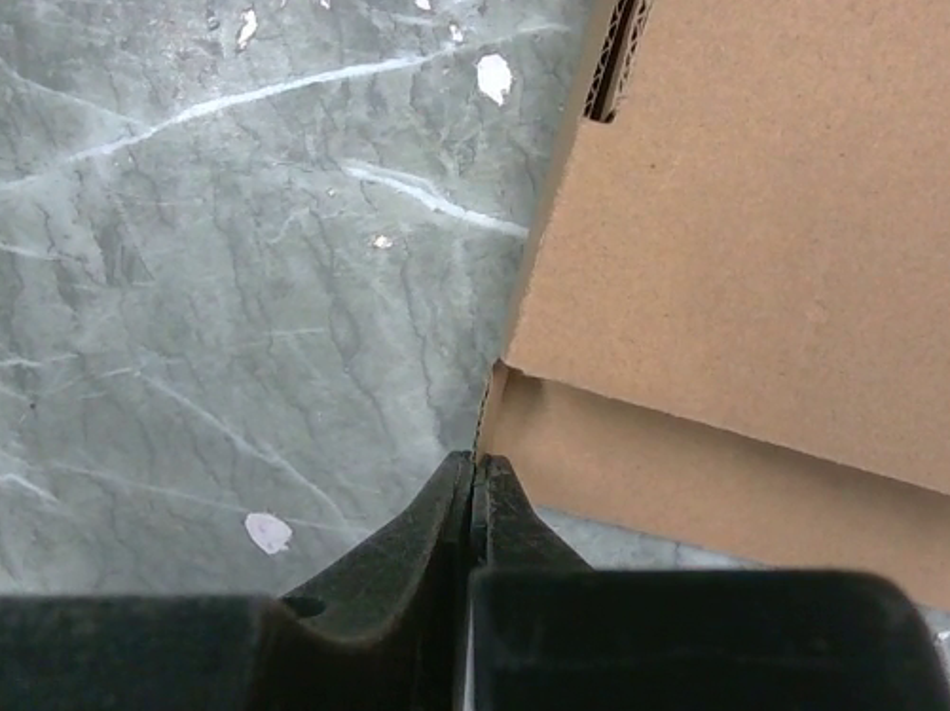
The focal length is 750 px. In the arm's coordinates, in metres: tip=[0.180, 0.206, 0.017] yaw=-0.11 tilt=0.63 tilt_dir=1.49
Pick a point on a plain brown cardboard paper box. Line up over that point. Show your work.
Plain brown cardboard paper box: pixel (803, 344)
Spot straight below the gripper: (493, 445)
Offset right in the picture ≈ 0.051 m
Offset up in the picture ≈ 0.030 m
Picture right, in the arm's axes = (cos(yaw), sin(yaw)) = (cos(-0.11), sin(-0.11)) = (0.994, -0.110)
Picture up, in the arm's axes = (-sin(yaw), cos(yaw)) = (0.110, 0.994)
Move = offset right · picture right + offset up · picture up = 0.051 · (0.994, -0.110) + 0.030 · (0.110, 0.994) = (0.054, 0.024) m
Target = tip + move = (0.180, 0.206) + (0.054, 0.024) = (0.234, 0.230) m
Distance to move = √(0.054² + 0.024²) = 0.059 m
Lined up before moving (within 0.02 m)? 0.059 ≥ 0.02, so no
